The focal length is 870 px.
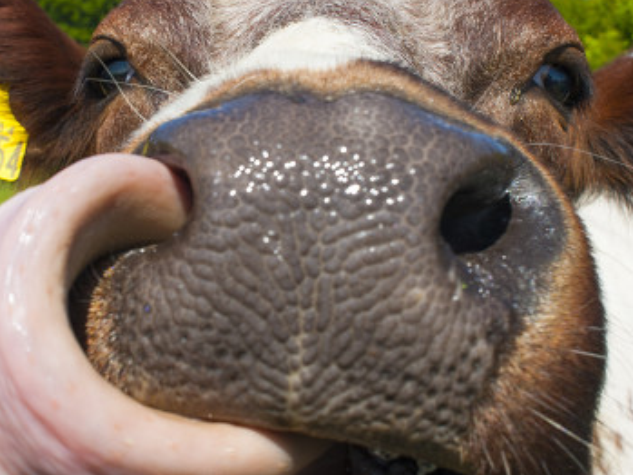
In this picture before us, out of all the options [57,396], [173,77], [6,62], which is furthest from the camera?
[6,62]

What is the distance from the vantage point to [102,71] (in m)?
2.56

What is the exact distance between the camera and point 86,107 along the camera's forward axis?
2.97 meters

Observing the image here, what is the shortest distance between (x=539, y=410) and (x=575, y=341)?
0.12 m

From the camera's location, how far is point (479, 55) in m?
2.24

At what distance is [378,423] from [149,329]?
1.07 feet

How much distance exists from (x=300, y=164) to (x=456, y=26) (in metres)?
1.24

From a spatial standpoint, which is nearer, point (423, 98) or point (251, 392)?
point (251, 392)

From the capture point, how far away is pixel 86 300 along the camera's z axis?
1.24 m

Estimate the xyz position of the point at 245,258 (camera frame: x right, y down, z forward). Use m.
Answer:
(-0.09, 0.03, 1.13)

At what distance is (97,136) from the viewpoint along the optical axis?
2680 millimetres

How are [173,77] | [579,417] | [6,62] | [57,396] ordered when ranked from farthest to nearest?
1. [6,62]
2. [173,77]
3. [579,417]
4. [57,396]

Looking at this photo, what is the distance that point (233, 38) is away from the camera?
84.9 inches

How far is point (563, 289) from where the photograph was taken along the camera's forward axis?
51.4 inches

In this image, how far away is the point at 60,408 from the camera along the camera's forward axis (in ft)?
3.44

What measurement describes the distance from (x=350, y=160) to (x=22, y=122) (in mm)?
2204

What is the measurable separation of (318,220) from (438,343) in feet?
0.75

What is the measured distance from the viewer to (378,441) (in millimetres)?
1178

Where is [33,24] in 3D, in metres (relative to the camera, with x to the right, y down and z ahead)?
(-1.01, -0.76, 3.10)

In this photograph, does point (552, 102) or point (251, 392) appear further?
point (552, 102)

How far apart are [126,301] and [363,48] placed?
76cm

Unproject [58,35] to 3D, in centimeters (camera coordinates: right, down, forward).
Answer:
(-91, -72, 308)

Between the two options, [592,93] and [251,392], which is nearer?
[251,392]
